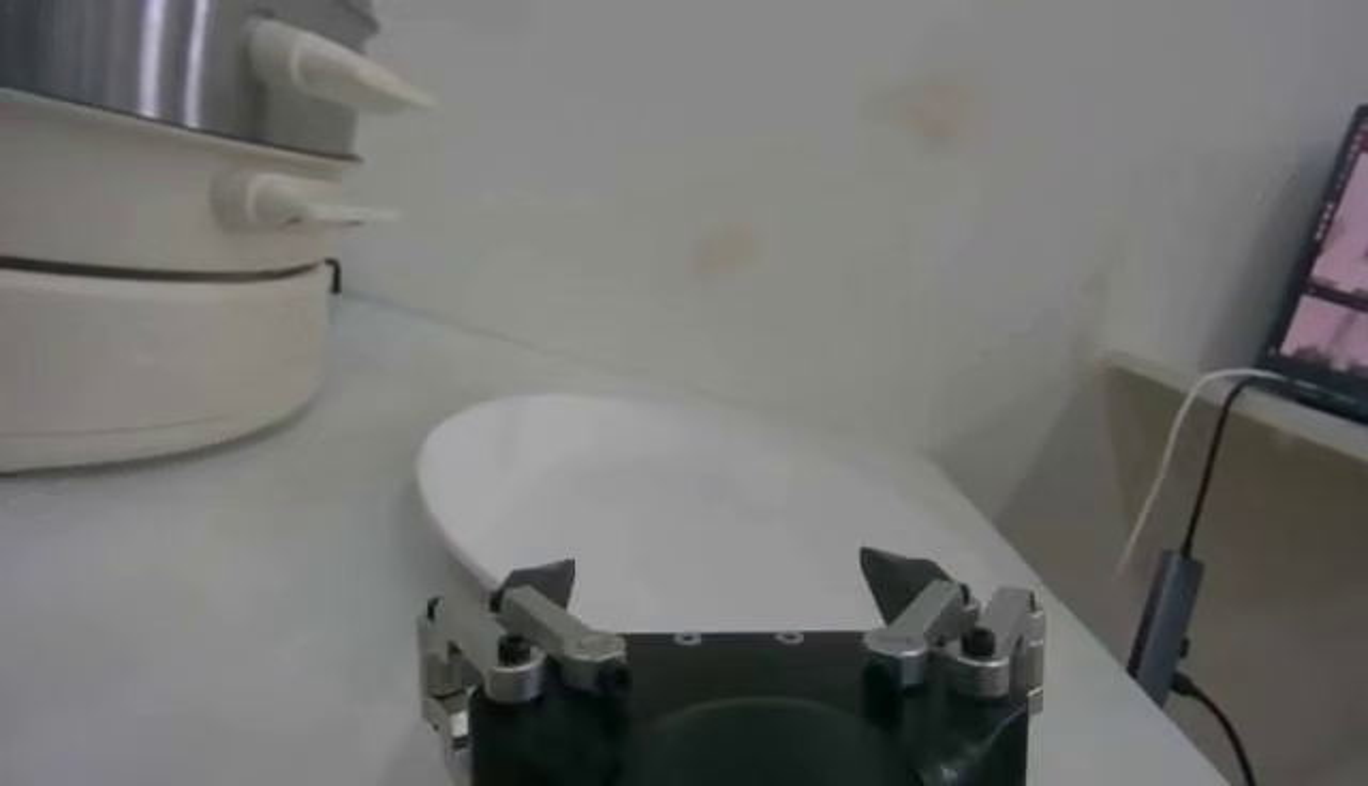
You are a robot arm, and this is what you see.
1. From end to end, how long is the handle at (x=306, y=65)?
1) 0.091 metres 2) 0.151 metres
1
